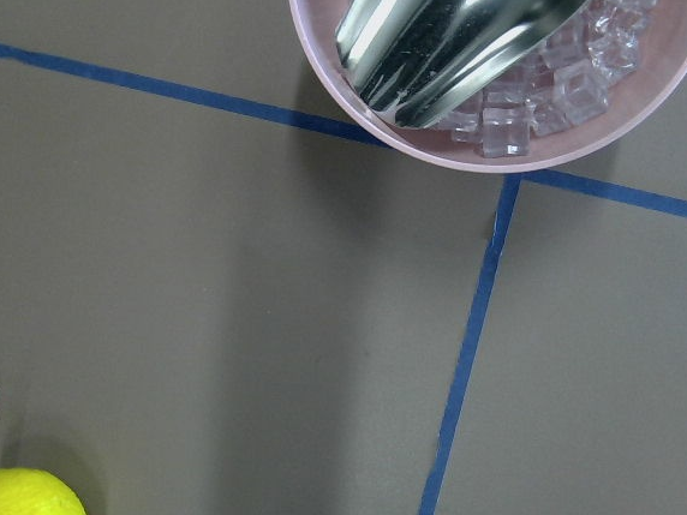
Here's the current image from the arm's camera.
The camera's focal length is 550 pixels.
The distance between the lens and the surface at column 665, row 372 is 35.0 cm.
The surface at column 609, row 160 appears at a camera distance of 34.4 cm.
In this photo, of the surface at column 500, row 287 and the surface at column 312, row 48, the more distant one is the surface at column 500, row 287.
